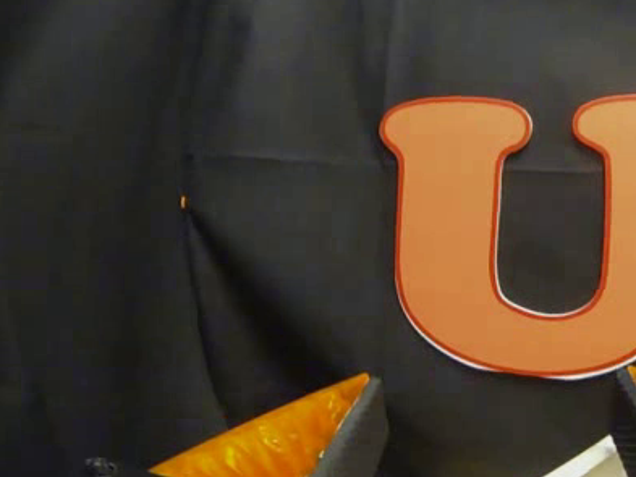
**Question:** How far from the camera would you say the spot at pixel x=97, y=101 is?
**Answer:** Approximately 52.0 cm.

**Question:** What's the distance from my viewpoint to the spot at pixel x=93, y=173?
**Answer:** Approximately 52.8 cm.

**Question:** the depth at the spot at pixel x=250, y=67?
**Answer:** Approximately 53.7 cm.

